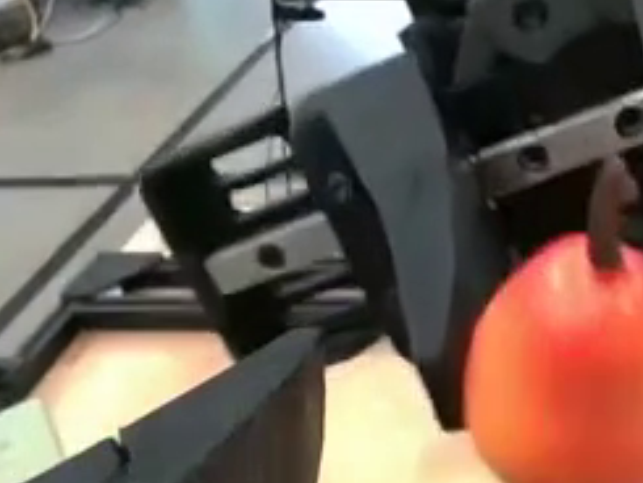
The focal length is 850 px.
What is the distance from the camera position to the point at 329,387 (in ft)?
1.98

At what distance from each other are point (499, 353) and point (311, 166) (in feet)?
0.31

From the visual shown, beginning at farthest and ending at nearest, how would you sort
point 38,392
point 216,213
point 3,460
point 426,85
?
1. point 38,392
2. point 3,460
3. point 216,213
4. point 426,85

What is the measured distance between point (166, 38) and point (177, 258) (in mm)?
4322

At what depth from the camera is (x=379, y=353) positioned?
61.9 cm

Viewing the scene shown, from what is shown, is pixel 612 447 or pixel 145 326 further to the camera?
pixel 145 326

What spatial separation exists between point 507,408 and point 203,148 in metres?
0.12

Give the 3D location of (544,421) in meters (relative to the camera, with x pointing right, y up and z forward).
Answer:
(0.023, -0.019, 0.086)

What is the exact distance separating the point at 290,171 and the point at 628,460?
12.6cm

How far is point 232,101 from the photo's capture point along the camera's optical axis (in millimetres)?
3512

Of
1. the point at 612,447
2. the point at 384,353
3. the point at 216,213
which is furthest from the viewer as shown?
the point at 384,353

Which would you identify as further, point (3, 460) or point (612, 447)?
point (3, 460)

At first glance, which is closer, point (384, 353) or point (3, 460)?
point (3, 460)

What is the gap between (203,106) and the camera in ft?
11.53

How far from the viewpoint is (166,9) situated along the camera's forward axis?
15.734ft

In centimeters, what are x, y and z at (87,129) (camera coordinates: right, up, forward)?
(-88.7, 43.9, 351.4)

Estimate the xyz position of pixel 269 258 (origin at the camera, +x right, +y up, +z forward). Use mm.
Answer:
(-11, -4, 195)

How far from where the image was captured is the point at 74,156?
333.8 centimetres

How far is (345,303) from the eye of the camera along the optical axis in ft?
0.69

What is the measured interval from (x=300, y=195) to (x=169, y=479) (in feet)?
0.42

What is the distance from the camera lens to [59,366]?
686 mm

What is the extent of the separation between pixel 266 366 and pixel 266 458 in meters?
0.01

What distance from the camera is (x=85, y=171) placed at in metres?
3.18
